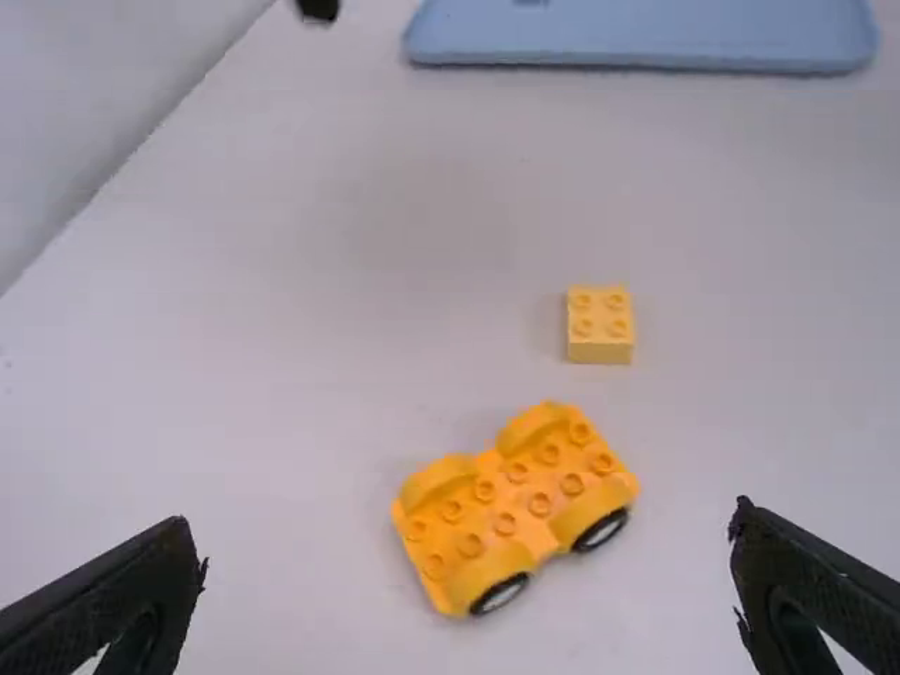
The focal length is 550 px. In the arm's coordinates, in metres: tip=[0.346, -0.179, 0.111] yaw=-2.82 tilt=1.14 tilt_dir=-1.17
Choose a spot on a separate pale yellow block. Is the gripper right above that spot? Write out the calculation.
Separate pale yellow block: at (601, 317)
Where the gripper would land: (530, 668)
Offset right in the picture ≈ 0.050 m
Offset up in the picture ≈ 0.150 m
Picture right, in the arm's axes = (cos(yaw), sin(yaw)) = (cos(-2.82), sin(-2.82)) = (-0.949, -0.316)
Picture up, in the arm's axes = (-sin(yaw), cos(yaw)) = (0.316, -0.949)
Move = offset right × picture right + offset up × picture up = 0.050 × (-0.949, -0.316) + 0.150 × (0.316, -0.949) = (0.000, -0.158) m
Goal = tip + move = (0.346, -0.179) + (0.000, -0.158) = (0.346, -0.337) m
Length of the move = √(0.000² + (-0.158)²) = 0.158 m
Lined up (within 0.02 m)? 0.158 ≥ 0.02, so no
